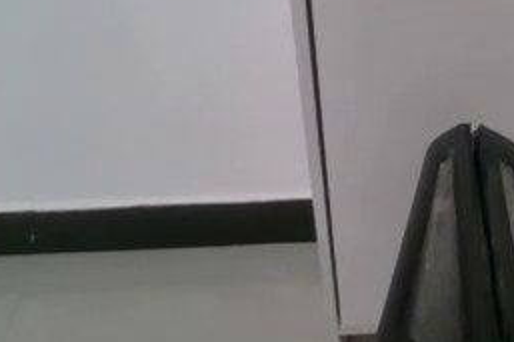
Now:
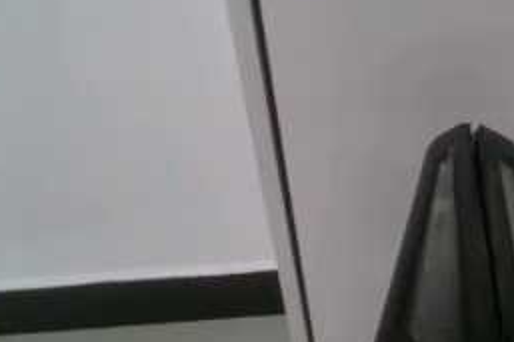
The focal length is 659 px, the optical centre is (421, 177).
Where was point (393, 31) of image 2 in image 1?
out of view
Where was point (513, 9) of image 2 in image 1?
out of view
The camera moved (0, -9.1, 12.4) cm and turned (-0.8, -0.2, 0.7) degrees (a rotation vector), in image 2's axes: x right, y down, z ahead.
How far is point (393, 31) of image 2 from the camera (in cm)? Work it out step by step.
Match in image 1: out of view, so can't triangulate
Depth by eye ≈ 27.4 cm
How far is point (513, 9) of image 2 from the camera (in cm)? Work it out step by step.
Match in image 1: out of view, so can't triangulate
Depth by eye ≈ 27.8 cm
